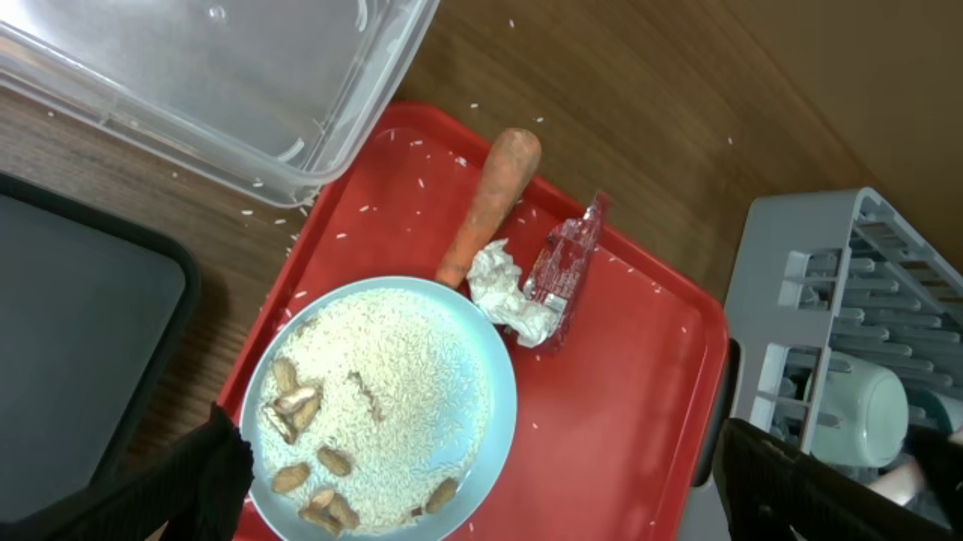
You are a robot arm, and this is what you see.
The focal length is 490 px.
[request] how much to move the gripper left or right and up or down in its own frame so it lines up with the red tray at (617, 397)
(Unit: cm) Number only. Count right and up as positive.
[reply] (+11.9, -21.7)
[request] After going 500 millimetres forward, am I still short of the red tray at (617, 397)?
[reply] no
